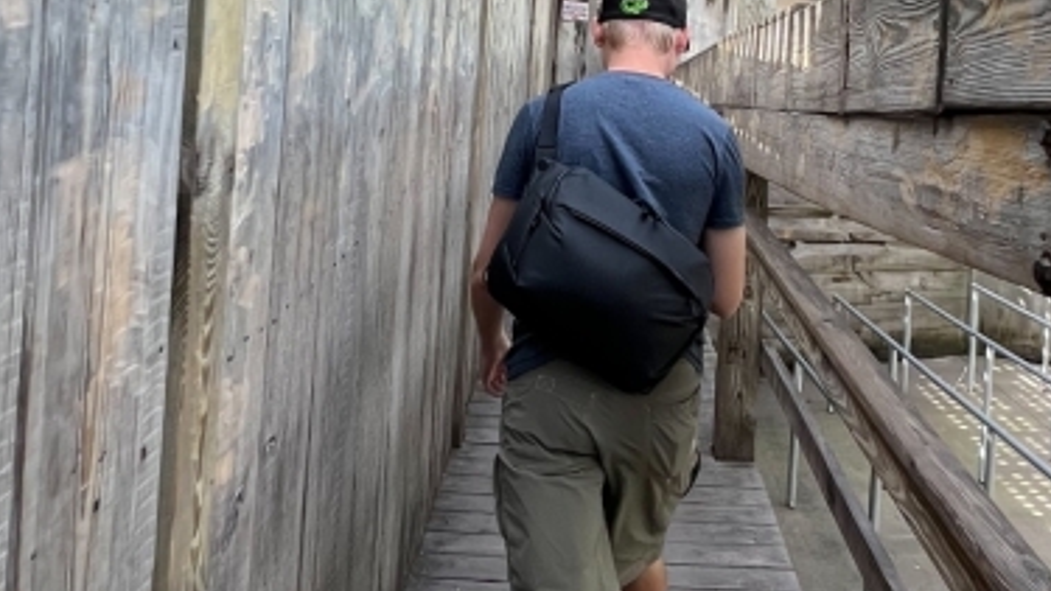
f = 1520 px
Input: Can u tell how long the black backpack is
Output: 0.46 m.
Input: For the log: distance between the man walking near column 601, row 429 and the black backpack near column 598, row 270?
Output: 0.29 m.
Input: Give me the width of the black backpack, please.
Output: 0.30 m.
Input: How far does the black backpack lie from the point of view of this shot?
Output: 2.52 m.
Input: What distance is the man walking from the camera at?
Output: 2.59 m.
